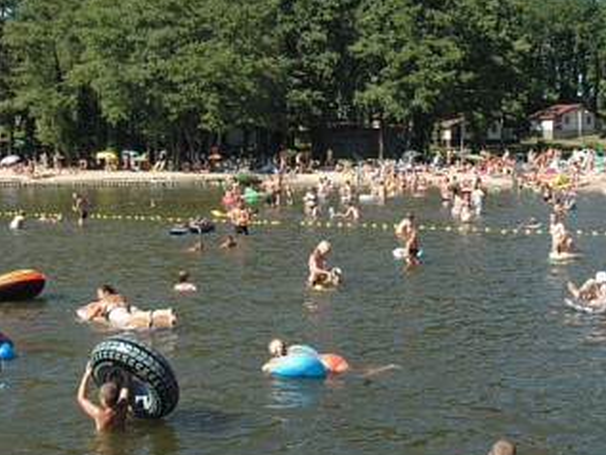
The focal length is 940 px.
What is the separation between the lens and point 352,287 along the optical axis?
964 inches

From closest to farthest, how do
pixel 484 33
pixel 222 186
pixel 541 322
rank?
pixel 541 322, pixel 222 186, pixel 484 33

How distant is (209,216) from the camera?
44775 mm

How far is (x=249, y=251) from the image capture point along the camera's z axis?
1251 inches

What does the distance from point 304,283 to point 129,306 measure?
18.2 feet

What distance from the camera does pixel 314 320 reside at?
66.9 ft

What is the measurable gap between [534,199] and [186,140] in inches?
1375

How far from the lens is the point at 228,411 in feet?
45.6

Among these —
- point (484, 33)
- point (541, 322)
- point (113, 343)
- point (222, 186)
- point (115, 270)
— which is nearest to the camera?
point (113, 343)

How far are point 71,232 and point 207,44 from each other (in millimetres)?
30975

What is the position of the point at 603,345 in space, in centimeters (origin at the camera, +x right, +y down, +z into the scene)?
(575, 225, 1772)

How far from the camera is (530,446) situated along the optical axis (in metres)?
12.2

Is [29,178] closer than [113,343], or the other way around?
[113,343]

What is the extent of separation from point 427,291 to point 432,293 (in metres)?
0.31

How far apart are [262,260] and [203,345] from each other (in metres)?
11.5

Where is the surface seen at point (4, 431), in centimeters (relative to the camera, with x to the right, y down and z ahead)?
(-417, 285, 1319)

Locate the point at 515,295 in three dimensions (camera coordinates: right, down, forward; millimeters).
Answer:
(5285, 1690, 23129)

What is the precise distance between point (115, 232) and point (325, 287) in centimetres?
1558

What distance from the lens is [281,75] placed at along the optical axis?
70.2 m

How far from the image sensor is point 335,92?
259 ft

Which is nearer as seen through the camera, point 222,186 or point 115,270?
point 115,270

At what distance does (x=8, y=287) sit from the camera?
22319mm

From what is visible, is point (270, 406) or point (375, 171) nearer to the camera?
point (270, 406)
